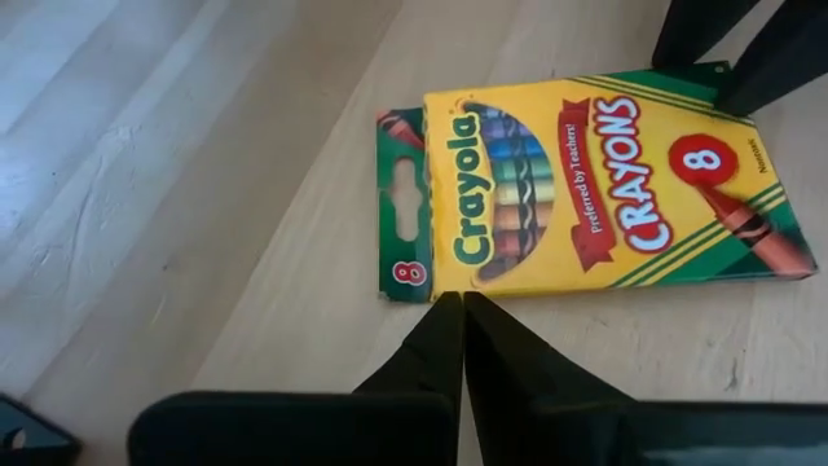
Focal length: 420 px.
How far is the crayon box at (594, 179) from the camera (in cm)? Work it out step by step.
Actual span ≈ 12.1 cm
Edges: (380, 193), (774, 169)
Span in pixels = √((774 − 380)² + (193 − 169)²) = 395 px
Depth = focal length × actual span ÷ span in pixels = 420 × 12.1 ÷ 395 = 12.9 cm
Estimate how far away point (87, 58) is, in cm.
20.2
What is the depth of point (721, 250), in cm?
11.6
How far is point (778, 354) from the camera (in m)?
0.115
